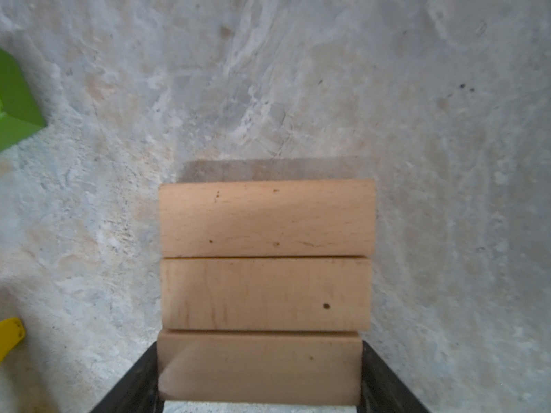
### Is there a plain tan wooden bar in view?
Yes.

